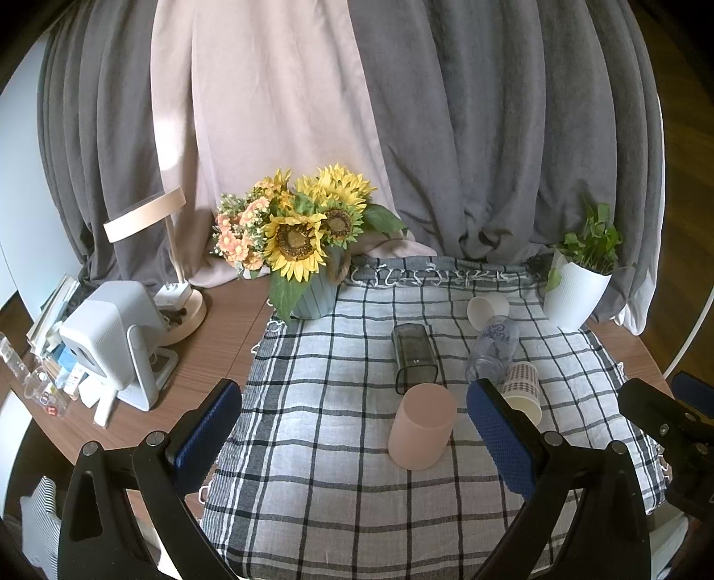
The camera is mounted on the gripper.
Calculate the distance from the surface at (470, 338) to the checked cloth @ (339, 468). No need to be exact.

0.32 m

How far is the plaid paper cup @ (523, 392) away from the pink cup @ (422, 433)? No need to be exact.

0.16 m

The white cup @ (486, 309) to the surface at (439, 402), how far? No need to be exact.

0.26 m

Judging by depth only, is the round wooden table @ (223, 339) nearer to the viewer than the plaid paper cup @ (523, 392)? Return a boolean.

false

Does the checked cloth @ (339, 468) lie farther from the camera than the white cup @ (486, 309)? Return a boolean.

false

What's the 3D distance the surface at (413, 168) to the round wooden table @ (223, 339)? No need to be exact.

0.51 m

